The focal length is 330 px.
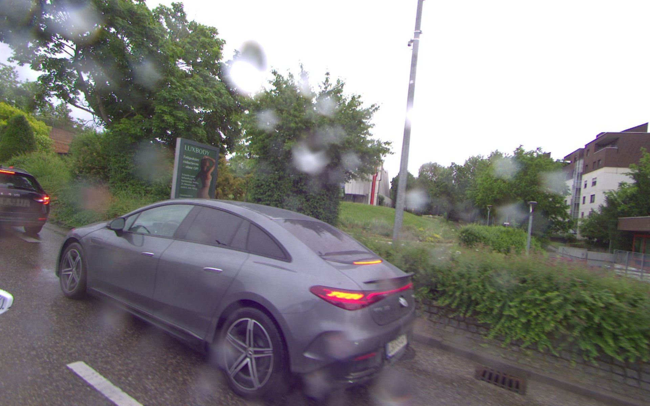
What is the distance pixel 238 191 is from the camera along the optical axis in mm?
11900

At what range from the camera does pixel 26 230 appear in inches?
294

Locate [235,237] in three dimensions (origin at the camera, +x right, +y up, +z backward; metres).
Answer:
(-0.88, -0.24, -3.22)

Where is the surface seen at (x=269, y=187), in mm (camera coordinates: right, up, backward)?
(-1491, 618, -8839)

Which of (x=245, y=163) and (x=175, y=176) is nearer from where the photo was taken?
(x=175, y=176)

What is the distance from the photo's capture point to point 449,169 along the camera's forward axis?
7582 cm

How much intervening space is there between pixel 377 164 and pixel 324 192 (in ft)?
5.42

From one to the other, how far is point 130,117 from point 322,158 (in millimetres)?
9193

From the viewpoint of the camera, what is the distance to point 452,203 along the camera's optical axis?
79.3 metres

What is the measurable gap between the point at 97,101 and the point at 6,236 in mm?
8289

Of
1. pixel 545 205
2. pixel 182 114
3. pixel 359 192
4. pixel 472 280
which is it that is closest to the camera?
pixel 472 280

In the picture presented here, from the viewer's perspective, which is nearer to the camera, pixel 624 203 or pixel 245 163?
pixel 245 163

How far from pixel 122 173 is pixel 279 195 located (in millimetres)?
7283

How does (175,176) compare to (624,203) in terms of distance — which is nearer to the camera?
(175,176)

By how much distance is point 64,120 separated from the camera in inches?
2577

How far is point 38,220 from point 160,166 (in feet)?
15.4

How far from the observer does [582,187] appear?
199 ft

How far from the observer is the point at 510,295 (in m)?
4.68

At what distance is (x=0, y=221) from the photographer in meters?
6.83

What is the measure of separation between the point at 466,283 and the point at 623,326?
1787 millimetres

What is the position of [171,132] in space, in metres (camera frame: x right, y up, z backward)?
(-5.98, 2.97, -12.87)

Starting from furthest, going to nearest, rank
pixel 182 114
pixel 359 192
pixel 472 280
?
pixel 359 192
pixel 182 114
pixel 472 280

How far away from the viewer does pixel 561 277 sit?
14.5 ft
